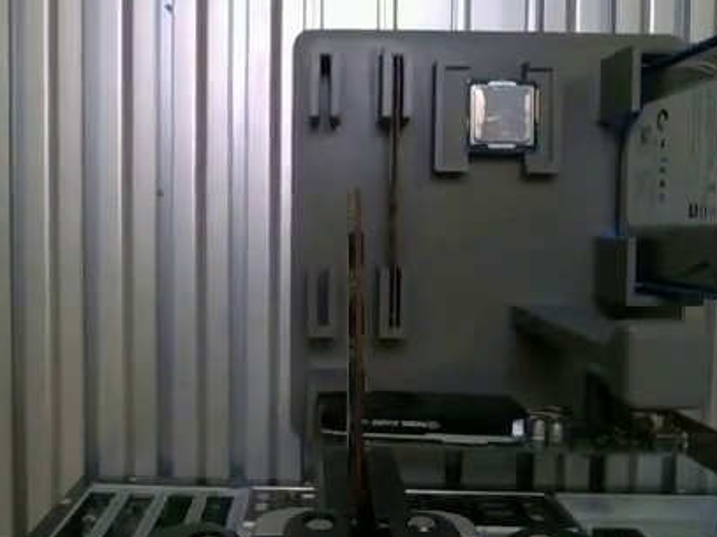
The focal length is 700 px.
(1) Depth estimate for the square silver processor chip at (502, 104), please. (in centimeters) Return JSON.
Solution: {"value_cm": 35.0}
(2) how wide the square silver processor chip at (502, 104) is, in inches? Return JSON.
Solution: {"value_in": 1.3}
